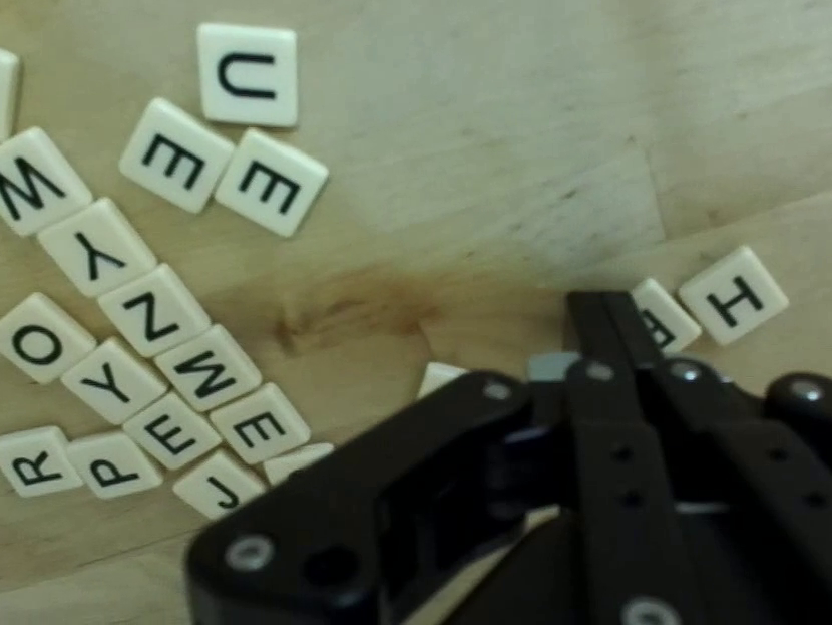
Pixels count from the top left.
Wider than 29 millimeters? I mean the tile at (272, 182). Return JSON.
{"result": false}
the depth at the tile at (272, 182)? I need it in mm. Return JSON.
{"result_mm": 155}
